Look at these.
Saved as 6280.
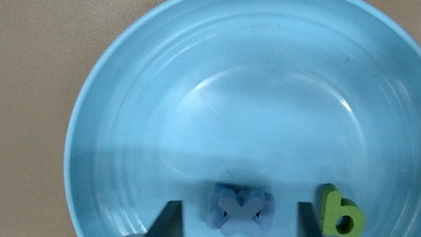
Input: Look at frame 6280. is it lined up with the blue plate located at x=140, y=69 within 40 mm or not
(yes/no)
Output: no
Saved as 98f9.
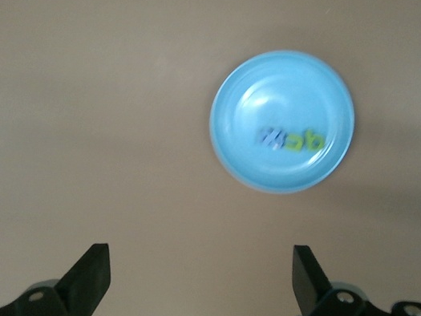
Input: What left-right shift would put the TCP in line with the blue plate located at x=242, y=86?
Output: right by 42 mm
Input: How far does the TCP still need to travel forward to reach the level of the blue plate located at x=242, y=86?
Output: about 306 mm
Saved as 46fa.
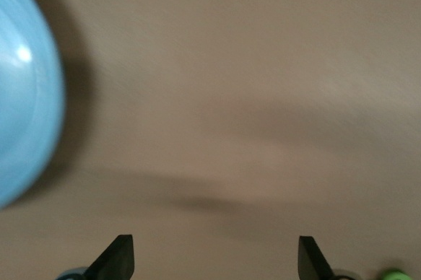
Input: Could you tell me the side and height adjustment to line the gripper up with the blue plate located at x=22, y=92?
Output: left by 138 mm / up by 97 mm
